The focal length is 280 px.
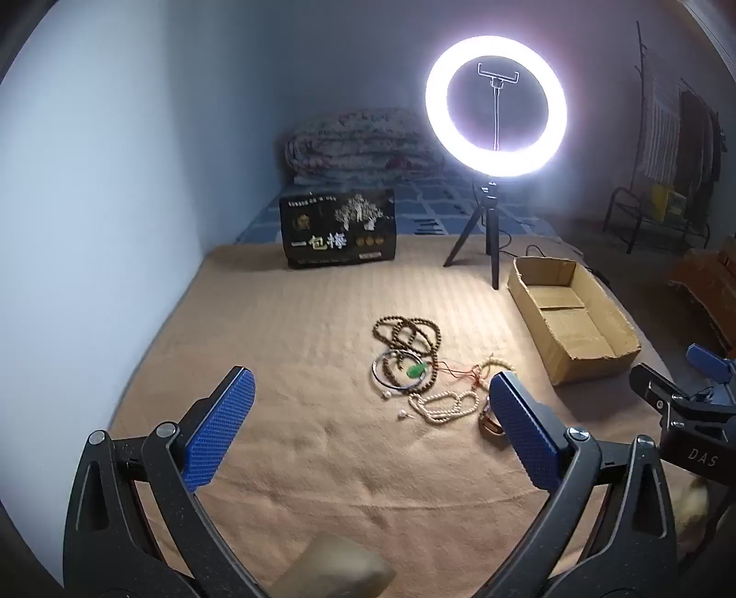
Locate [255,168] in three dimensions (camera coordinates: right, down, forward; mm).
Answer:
(-409, -440, 892)

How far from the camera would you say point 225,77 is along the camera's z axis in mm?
586

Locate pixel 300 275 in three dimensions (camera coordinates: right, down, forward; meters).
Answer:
(-0.141, -0.032, 0.572)

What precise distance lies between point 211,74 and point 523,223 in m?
1.041

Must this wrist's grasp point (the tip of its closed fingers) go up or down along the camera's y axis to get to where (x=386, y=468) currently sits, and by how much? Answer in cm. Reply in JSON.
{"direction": "down", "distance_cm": 15.8}

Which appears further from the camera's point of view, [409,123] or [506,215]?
[409,123]

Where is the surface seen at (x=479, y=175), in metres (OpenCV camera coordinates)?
(0.201, -0.209, 0.458)

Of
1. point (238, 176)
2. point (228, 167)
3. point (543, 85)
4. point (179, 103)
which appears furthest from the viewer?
point (238, 176)

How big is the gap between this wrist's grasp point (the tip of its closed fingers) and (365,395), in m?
0.236

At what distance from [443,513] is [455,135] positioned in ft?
1.762

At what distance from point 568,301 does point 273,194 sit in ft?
3.562

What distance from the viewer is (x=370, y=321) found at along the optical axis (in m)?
0.458

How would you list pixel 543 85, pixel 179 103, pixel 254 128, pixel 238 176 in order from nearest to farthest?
1. pixel 543 85
2. pixel 179 103
3. pixel 238 176
4. pixel 254 128

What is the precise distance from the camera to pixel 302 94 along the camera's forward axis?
121.2 cm

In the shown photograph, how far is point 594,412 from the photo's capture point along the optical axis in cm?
27.4

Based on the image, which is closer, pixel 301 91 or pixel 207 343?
pixel 207 343

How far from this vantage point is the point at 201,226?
60.8 centimetres

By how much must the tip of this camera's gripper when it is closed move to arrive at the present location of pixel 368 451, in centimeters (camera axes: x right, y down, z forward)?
(-0.1, 14.5, 15.1)

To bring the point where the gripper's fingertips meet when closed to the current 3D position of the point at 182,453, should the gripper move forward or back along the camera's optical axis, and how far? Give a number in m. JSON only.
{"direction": "back", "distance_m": 0.073}

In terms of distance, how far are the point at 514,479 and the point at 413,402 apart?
0.160 metres

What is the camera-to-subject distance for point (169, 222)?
0.480m

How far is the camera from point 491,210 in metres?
0.488

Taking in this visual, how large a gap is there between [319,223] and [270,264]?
6.15 inches

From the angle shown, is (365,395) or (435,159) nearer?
(365,395)

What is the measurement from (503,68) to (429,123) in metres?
0.173

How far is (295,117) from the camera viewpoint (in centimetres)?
126.2

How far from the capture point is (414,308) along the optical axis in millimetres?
480
